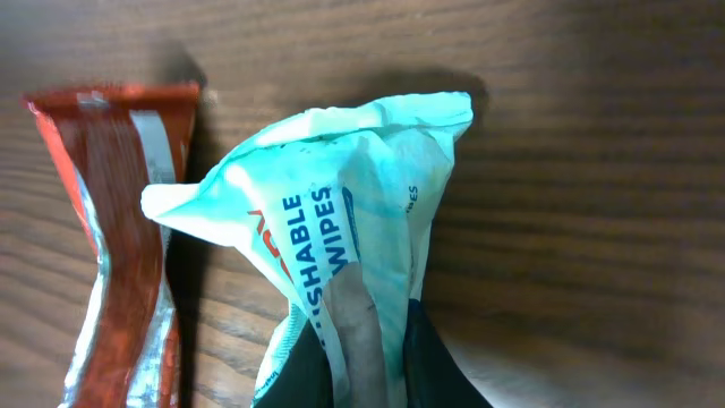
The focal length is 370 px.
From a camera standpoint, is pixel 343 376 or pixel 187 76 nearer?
pixel 343 376

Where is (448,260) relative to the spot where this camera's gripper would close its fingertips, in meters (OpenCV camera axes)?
(0.026, -0.018, 0.014)

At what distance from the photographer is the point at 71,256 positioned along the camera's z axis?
0.543ft

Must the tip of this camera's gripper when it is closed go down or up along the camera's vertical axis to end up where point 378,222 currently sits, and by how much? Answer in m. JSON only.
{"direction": "up", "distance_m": 0.030}

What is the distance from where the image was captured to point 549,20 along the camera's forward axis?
0.101 metres

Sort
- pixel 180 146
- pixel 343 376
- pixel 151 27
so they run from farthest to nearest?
pixel 151 27
pixel 180 146
pixel 343 376

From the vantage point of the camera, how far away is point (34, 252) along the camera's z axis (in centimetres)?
17.5

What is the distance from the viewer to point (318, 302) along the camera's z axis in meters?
0.073

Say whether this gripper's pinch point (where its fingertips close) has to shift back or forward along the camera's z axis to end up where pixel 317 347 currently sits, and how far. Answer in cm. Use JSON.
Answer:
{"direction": "back", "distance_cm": 2.7}

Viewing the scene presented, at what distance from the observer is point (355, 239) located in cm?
7.7

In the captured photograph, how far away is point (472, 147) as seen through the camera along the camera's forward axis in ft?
0.352

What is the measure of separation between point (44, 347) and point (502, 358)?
7.87 inches

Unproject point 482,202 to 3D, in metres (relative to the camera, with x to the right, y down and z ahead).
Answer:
(0.035, 0.000, 0.106)

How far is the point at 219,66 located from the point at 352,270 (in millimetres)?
106

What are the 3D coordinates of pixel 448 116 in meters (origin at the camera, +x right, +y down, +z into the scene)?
(0.023, -0.023, 0.096)

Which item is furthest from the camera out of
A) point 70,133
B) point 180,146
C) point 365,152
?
point 180,146

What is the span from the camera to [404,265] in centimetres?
8.0

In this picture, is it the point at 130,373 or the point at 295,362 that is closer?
the point at 295,362

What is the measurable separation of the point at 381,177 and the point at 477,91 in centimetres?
4.6

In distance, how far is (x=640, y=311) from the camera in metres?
0.092

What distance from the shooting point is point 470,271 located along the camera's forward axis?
10.6 centimetres

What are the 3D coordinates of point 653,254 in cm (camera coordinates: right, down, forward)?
(7.4, 1.3, 9.1)

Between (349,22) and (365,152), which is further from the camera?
(349,22)

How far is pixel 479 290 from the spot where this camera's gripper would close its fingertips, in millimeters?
38

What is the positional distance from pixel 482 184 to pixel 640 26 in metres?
0.056

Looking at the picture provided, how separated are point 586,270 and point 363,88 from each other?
0.084 metres
